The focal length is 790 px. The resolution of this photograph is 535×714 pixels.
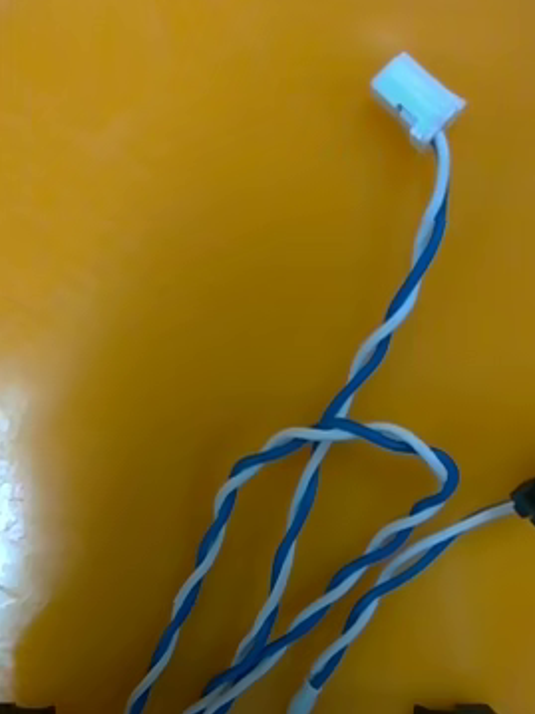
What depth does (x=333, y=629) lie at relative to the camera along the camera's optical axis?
0.099 metres

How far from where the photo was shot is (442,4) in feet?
0.261

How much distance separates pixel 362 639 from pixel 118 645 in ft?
0.104

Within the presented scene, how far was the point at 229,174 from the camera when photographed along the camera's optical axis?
0.085 meters

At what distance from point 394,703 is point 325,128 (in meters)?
0.072

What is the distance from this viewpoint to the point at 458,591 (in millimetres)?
97

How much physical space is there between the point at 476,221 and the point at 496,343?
0.045 ft

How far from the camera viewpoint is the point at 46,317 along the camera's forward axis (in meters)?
0.090

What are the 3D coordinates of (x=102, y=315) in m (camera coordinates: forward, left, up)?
(0.090, 0.019, 0.005)

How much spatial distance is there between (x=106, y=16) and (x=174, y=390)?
0.136 feet

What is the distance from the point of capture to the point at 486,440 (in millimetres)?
92

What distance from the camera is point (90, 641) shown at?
10.2cm

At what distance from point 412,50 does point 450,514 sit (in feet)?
0.172

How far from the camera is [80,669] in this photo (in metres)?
0.103

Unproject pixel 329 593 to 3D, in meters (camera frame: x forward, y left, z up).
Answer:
(0.098, -0.008, -0.029)

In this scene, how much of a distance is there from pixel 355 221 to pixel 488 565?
0.045 m

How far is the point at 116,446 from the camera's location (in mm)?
94

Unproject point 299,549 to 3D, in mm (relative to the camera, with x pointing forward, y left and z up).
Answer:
(97, -4, -24)
